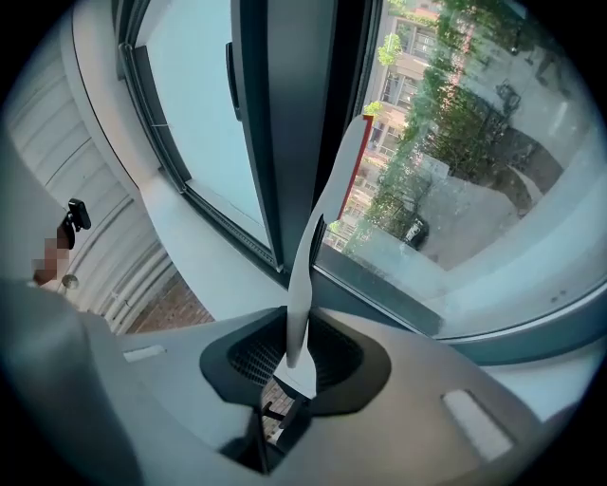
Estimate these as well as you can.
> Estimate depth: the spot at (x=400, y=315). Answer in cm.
About 44 cm.
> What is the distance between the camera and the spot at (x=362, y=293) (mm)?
Approximately 486 mm.
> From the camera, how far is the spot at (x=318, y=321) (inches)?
Approximately 3 in.
